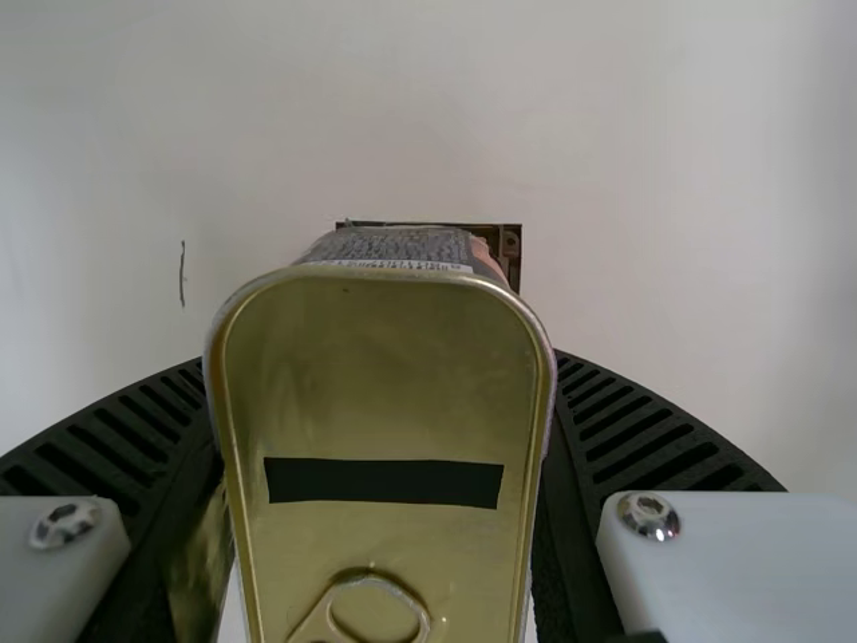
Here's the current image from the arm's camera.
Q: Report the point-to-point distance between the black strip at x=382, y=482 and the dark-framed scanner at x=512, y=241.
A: Around 9.0 cm.
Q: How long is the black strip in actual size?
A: Around 4.2 cm.
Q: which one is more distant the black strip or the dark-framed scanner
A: The dark-framed scanner.
